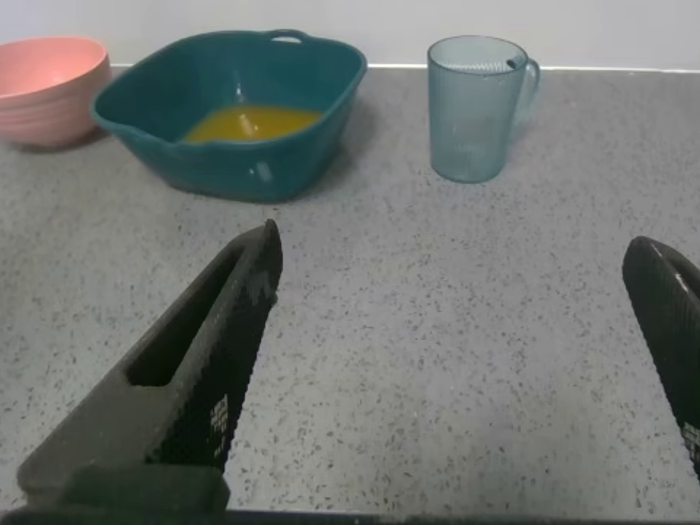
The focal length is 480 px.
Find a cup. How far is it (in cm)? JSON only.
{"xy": [477, 108], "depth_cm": 38.8}
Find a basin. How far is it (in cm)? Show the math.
Location: (153, 117)
Opposite edges: (109, 84), (343, 131)
Size in the image = √((343 − 109)² + (131 − 84)²) = 239 px
Physical size ≈ 21.1 cm
Depth = focal length × physical size ÷ size in the image = 480 × 21.1 ÷ 239 = 42.4 cm
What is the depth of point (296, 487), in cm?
25.3
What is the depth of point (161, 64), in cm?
46.0
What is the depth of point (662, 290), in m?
0.10
